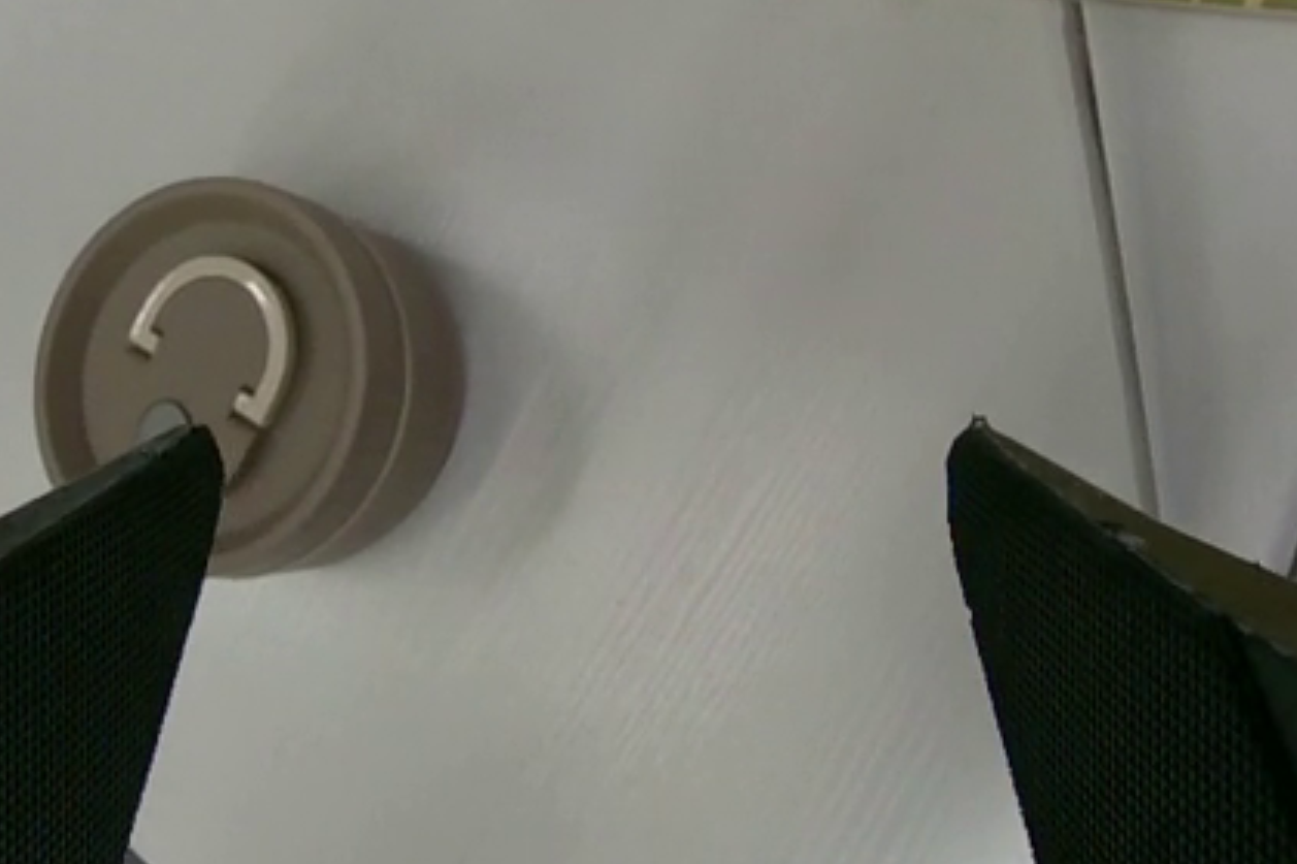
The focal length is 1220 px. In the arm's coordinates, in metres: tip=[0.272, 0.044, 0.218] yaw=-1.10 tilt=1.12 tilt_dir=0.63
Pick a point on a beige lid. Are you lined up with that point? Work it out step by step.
Beige lid: pixel (236, 308)
Spot straight below the gripper: (819, 510)
Offset right in the picture ≈ -0.155 m
Offset up in the picture ≈ 0.057 m
Picture right, in the arm's axes = (cos(yaw), sin(yaw)) = (cos(-1.10), sin(-1.10)) = (0.454, -0.891)
Picture up, in the arm's axes = (-sin(yaw), cos(yaw)) = (0.891, 0.454)
Move = offset right × picture right + offset up × picture up = -0.155 × (0.454, -0.891) + 0.057 × (0.891, 0.454) = (-0.020, 0.164) m
New position = tip + move = (0.272, 0.044) + (-0.020, 0.164) = (0.252, 0.208) m
Length of the move = √((-0.020)² + 0.164²) = 0.165 m
Lined up (within 0.02 m)? 0.165 ≥ 0.02, so no
